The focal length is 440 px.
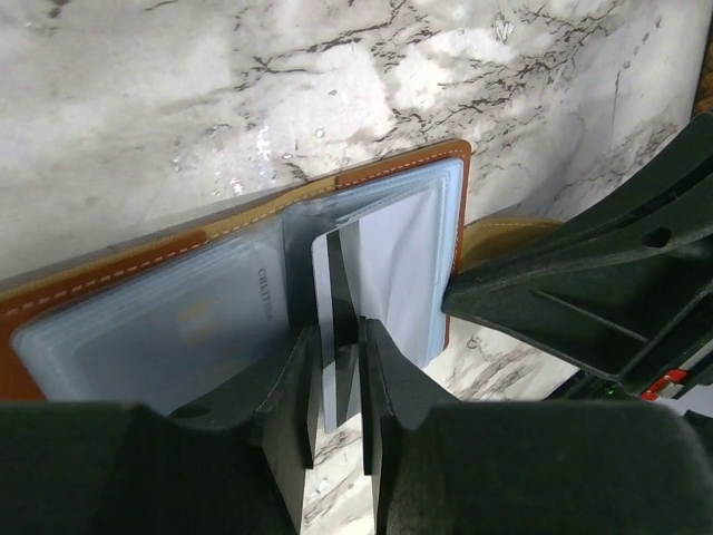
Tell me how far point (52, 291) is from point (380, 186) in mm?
93

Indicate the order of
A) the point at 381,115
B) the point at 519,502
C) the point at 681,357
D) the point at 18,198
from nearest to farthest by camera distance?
the point at 519,502 < the point at 18,198 < the point at 381,115 < the point at 681,357

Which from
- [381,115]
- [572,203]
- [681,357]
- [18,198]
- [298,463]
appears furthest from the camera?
[572,203]

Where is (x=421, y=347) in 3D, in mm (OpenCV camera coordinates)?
(26, 32, 189)

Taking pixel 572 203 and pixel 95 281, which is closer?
pixel 95 281

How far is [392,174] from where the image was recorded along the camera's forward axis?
145 mm

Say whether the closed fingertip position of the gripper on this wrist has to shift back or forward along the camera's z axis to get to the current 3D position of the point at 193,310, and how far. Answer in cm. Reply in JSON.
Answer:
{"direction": "back", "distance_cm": 3.8}

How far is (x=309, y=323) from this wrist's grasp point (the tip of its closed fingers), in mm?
12

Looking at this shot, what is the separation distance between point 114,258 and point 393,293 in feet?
0.300

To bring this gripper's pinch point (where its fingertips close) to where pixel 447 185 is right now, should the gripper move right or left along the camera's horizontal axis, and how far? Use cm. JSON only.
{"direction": "right", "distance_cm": 3.8}

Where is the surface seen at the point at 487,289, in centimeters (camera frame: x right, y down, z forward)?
(5.1, 0.7, 17.7)

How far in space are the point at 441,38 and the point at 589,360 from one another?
0.143 m

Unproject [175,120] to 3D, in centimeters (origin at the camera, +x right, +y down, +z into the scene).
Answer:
(-4.3, -3.5, 10.0)

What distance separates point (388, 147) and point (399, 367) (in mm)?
77

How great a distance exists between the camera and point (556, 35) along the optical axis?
0.556 ft

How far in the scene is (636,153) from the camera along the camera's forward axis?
264 millimetres

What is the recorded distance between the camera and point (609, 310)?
0.178m

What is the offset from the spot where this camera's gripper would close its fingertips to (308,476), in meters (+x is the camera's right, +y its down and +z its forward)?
(-0.017, 0.074, 0.049)

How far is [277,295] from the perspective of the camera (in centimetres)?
12.9

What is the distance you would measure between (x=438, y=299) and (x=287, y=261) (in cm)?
7.8

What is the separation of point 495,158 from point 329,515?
0.193 metres

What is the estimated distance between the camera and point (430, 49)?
13.6 centimetres

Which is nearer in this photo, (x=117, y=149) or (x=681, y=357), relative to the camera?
(x=117, y=149)

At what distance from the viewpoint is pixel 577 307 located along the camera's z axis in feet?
0.574

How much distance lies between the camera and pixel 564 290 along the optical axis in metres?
0.175

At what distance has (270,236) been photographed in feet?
0.403

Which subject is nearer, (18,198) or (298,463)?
(18,198)
